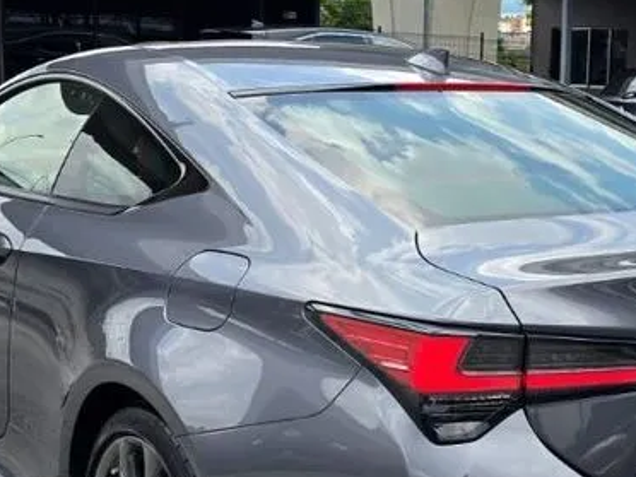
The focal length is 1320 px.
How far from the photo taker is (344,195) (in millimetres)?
2781

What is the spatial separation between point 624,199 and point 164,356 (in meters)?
1.14

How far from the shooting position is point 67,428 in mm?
3148

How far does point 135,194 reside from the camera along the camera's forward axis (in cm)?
320

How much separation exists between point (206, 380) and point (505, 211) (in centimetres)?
76

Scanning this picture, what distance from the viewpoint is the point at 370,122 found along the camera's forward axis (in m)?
3.23

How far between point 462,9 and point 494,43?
1701 millimetres

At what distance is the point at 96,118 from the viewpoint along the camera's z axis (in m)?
3.53

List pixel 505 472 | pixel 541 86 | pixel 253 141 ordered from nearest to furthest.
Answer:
pixel 505 472 → pixel 253 141 → pixel 541 86

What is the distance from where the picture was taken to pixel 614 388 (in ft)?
7.52

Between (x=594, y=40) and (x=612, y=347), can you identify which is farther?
(x=594, y=40)

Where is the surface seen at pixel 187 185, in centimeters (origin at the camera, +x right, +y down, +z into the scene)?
(-30, -12, 303)

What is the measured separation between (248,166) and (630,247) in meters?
0.86

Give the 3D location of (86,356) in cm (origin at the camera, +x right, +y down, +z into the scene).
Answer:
(-53, 27, 305)

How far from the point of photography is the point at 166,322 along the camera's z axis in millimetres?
2801

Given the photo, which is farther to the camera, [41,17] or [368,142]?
[41,17]

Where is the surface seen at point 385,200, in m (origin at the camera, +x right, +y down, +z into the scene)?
(0.14, -0.08, 2.79)

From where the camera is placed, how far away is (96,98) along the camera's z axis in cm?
357

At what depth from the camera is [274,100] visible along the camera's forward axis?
325 centimetres

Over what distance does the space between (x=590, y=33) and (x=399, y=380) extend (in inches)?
1015

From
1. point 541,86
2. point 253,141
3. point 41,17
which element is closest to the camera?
point 253,141

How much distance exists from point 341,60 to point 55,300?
104 centimetres

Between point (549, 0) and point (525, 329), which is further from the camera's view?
point (549, 0)
